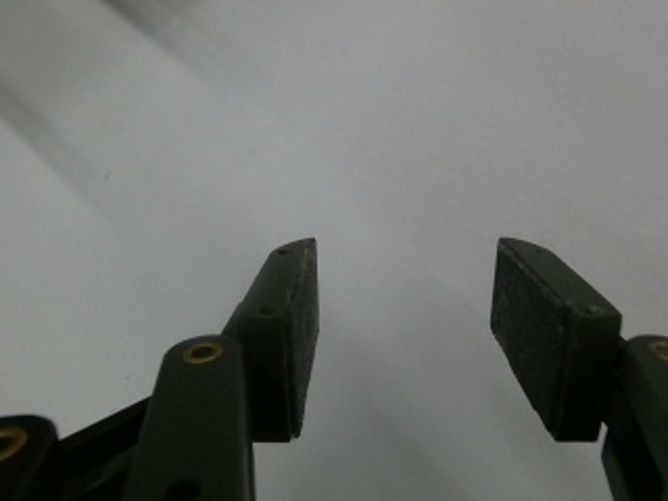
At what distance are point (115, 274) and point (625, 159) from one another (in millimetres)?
195

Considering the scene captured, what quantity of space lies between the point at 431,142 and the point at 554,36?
60 millimetres

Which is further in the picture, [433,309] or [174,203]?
[174,203]

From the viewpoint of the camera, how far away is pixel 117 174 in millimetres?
194

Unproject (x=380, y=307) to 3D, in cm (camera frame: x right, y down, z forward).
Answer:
(1.7, 2.0, 15.9)

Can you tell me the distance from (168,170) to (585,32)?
0.17 metres

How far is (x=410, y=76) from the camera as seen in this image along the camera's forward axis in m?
0.17

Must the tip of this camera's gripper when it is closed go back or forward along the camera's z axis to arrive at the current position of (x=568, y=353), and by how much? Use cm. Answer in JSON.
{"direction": "back", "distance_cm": 4.1}

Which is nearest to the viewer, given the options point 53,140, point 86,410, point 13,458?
point 13,458

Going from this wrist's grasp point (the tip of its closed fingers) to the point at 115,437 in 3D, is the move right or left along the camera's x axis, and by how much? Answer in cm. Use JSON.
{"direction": "left", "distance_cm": 4.9}

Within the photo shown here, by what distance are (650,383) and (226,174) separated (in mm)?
157

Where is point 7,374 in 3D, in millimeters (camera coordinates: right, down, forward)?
(-130, 50, 191)

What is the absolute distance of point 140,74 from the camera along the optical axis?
20.1 cm

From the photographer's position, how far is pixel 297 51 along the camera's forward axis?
185mm

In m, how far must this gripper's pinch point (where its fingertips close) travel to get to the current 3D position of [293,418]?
0.05

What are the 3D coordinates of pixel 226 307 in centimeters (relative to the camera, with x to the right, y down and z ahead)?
(-3.9, 2.1, 17.2)

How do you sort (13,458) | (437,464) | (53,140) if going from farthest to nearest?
(53,140) > (437,464) > (13,458)

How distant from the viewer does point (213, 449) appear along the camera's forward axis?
0.175 feet

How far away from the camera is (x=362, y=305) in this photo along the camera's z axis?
16.1cm

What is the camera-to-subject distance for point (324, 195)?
6.73 inches

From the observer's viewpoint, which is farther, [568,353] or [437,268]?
[437,268]

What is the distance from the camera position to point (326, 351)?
0.527ft

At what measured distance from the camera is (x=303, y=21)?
186 millimetres

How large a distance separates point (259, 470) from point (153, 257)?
9.0 cm

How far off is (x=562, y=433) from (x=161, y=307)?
14.8 cm

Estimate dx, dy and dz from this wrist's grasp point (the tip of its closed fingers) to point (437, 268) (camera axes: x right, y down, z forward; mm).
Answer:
(18, -2, 46)

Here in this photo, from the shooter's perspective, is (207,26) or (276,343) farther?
(207,26)
